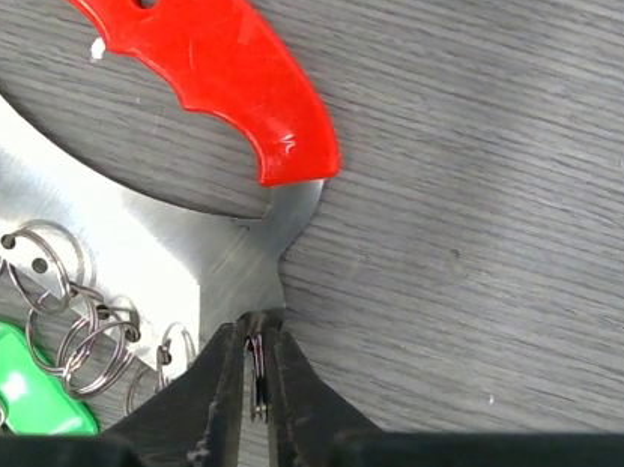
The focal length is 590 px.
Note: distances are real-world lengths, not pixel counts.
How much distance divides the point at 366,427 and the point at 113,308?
0.088 meters

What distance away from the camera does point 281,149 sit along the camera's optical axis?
0.462 ft

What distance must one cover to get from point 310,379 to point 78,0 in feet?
0.329

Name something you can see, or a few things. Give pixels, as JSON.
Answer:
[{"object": "rings", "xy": [65, 359]}]

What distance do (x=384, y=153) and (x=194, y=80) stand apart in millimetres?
48

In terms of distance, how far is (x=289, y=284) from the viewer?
0.150 m

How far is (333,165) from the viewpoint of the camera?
0.465 feet

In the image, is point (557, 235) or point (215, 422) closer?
point (215, 422)

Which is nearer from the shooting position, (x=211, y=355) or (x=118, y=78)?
(x=211, y=355)

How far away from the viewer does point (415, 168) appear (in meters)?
0.145

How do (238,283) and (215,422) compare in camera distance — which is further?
(238,283)

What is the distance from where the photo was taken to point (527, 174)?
0.479 feet

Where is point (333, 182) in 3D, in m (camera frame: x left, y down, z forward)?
(-0.005, -0.012, 0.146)

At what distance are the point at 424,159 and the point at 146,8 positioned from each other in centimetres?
7.4

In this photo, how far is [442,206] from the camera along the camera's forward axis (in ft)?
0.483

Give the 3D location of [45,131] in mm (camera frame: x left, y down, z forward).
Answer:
(66, -26, 143)

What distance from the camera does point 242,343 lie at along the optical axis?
0.463 ft

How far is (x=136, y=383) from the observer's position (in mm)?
154
